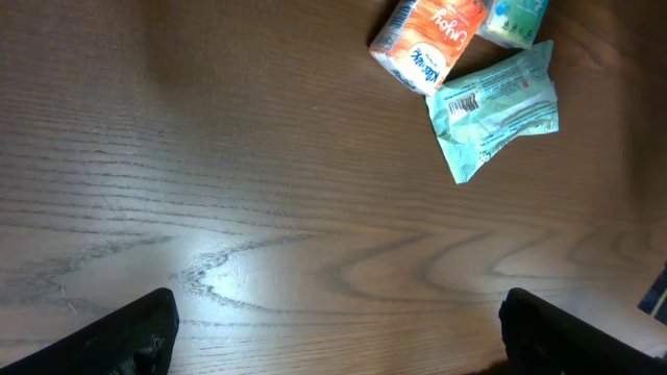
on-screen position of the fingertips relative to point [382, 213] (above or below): below
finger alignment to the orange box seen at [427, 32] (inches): right: 2 / up: 3
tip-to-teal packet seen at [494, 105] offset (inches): right: 5 / up: 1 / forward: 8
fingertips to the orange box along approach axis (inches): 7
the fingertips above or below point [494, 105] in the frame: below
